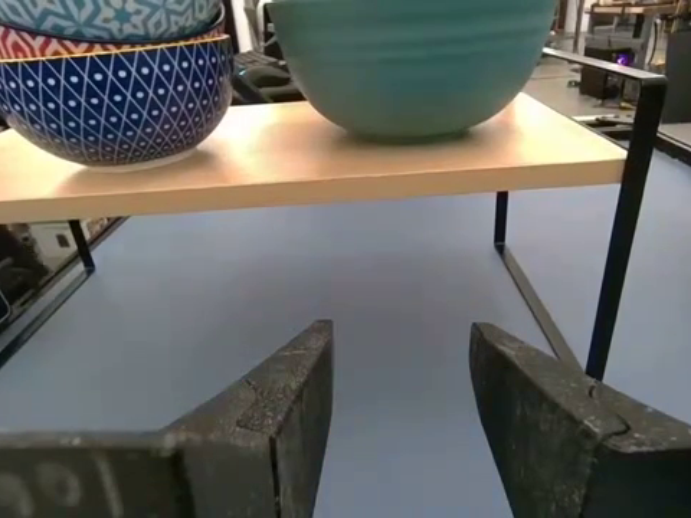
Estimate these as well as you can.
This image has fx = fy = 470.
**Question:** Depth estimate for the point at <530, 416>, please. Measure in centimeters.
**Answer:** About 7.6 cm

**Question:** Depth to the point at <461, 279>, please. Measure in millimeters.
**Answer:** About 438 mm

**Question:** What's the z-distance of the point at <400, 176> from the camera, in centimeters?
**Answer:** About 22.5 cm

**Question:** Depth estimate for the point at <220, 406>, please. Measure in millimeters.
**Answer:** About 67 mm

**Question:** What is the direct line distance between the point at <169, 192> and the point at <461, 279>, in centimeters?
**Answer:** About 29.1 cm

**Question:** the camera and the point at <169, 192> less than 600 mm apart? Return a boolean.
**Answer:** True

